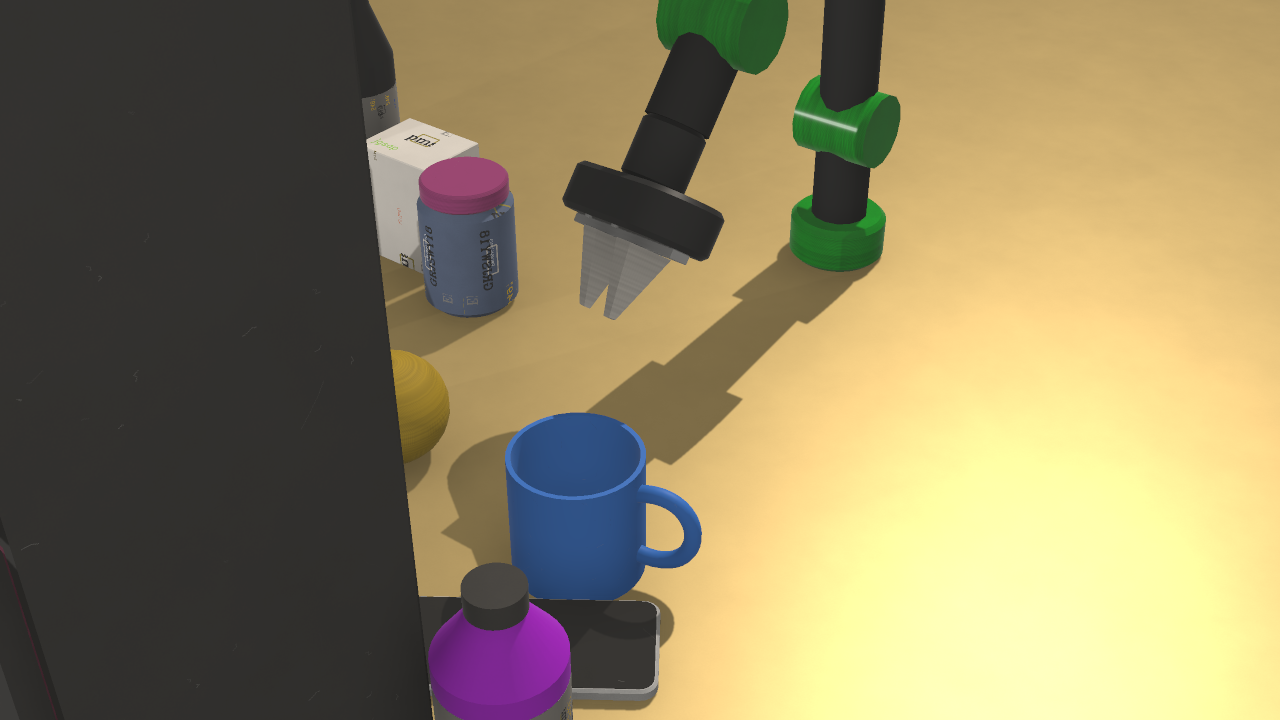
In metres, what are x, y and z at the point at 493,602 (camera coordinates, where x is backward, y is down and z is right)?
(-0.660, 0.106, -0.064)

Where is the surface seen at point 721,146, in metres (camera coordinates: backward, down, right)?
(-1.321, -0.187, 0.071)

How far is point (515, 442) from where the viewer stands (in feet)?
2.78

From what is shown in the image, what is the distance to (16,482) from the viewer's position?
19.28 inches

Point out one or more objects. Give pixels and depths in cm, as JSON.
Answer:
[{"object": "bottle", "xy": [500, 654], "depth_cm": 66.6}, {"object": "mug", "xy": [588, 527], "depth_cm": 81.6}]

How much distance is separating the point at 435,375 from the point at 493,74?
1.910ft

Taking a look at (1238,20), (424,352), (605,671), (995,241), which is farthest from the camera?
(1238,20)

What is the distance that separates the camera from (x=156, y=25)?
0.46 m

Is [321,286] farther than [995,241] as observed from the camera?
No

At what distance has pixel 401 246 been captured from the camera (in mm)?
1145

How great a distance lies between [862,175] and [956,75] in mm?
379

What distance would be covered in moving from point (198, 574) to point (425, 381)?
369 mm

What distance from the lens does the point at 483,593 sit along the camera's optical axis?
66.5 cm

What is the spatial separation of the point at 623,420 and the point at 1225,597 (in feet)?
1.25

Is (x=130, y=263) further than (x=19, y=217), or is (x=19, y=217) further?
(x=130, y=263)

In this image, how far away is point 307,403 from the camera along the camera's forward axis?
572 mm

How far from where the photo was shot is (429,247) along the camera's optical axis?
1.07 m

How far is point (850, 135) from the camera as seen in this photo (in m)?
1.08
